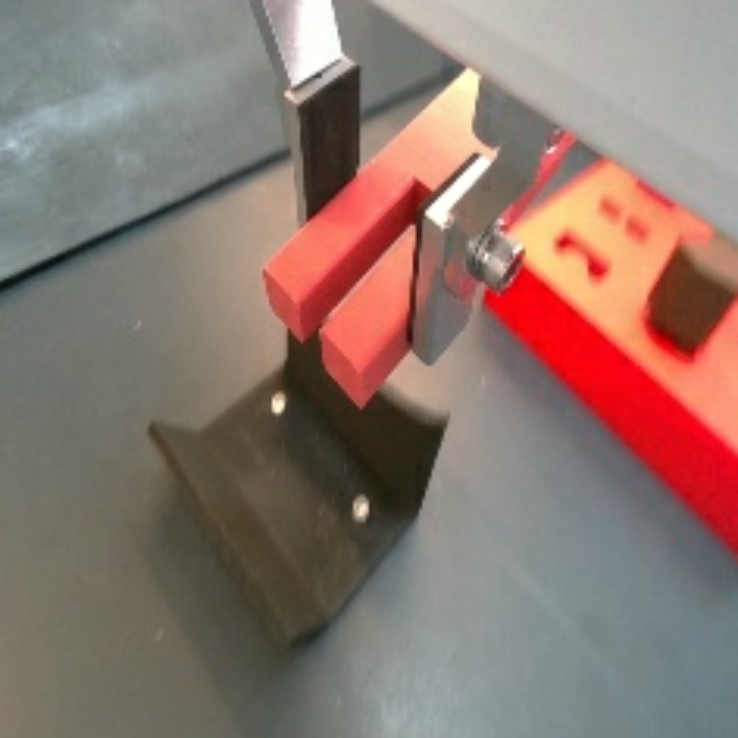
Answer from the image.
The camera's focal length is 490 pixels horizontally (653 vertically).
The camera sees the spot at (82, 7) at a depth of 37.6 cm.
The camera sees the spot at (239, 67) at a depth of 44.9 cm.
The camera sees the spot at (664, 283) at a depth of 32.4 cm.
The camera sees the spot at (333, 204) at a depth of 15.4 cm.
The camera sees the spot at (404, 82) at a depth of 57.3 cm.
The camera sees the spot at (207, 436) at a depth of 30.0 cm.
